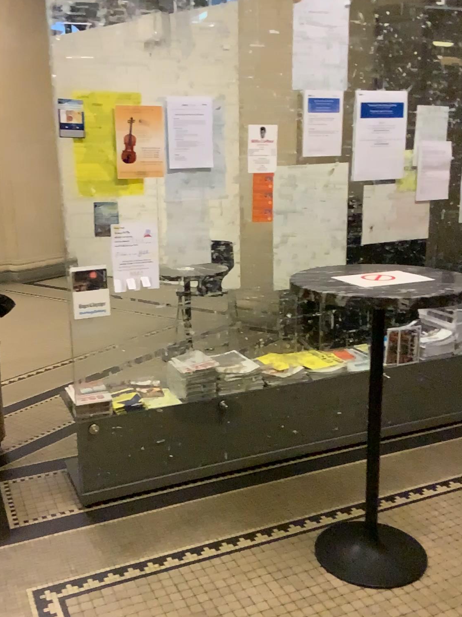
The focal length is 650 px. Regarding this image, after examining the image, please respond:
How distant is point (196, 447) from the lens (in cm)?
321

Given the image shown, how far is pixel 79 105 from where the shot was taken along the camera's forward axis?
2648 millimetres

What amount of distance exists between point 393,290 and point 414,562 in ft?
3.63

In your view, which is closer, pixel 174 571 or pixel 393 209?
pixel 174 571

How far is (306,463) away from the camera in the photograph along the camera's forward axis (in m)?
3.38

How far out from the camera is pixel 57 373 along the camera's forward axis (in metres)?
4.75

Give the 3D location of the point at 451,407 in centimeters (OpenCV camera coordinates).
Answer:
(129, 58, 387)

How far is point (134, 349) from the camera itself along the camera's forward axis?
2975 mm

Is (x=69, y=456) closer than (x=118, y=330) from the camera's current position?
No

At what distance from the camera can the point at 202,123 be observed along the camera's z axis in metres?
2.85

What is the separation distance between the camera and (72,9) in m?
2.54

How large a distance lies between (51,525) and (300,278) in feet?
4.98

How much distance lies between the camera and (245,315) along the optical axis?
3.12 metres

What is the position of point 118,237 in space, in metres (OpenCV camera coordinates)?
(-0.48, -0.30, 2.80)

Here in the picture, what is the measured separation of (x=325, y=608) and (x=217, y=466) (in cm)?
107

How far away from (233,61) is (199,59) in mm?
159

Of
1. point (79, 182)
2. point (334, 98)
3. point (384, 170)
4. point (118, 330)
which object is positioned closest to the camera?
point (79, 182)

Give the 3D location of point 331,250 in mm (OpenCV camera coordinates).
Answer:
(509, -294, 3324)

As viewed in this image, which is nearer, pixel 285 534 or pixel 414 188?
pixel 285 534

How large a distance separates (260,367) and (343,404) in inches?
22.1

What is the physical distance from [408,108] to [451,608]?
2281 mm

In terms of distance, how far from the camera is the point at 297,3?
295 cm

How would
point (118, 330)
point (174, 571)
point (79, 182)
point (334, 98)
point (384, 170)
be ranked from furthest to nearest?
point (384, 170) > point (334, 98) > point (118, 330) > point (79, 182) > point (174, 571)
